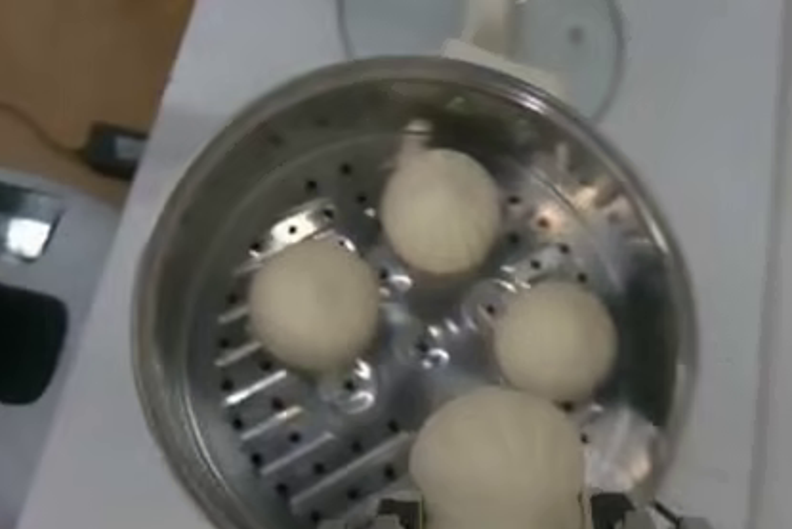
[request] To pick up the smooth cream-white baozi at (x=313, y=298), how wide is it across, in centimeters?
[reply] Somewhere near 7.3 centimeters.
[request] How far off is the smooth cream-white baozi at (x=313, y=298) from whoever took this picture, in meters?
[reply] Depth: 0.344 meters.
